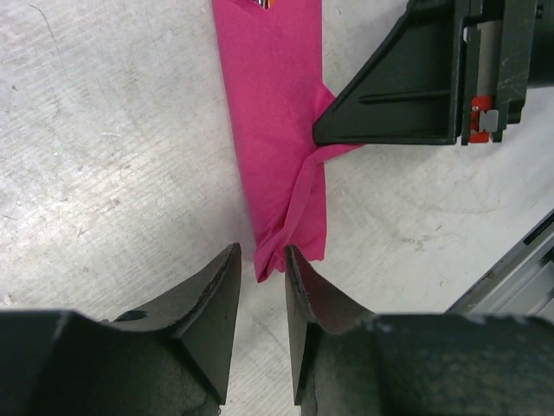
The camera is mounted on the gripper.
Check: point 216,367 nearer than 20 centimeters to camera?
yes
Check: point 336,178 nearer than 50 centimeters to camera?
yes
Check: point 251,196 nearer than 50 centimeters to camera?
yes
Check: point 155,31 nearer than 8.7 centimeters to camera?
no
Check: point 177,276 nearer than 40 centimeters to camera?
yes
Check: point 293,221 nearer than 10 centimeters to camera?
no
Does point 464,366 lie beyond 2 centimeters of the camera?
yes
